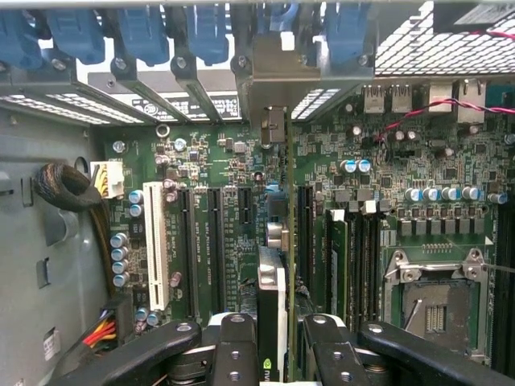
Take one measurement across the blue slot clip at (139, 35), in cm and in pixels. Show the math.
Actual size ≈ 1.3 cm
Opposite edges: (123, 40), (164, 30)
Size in pixels = √((164 - 123)² + (40 - 30)²) = 42 px
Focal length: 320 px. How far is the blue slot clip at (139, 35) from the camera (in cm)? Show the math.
Distance = focal length × actual size / size in pixels = 320 × 1.3 / 42 = 9.9 cm
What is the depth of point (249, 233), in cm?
22.3
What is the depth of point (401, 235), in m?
0.218
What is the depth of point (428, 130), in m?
0.218
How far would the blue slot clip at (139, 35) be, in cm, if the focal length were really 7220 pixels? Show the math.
Distance = focal length × actual size / size in pixels = 7220 × 1.3 / 42 = 223.5 cm
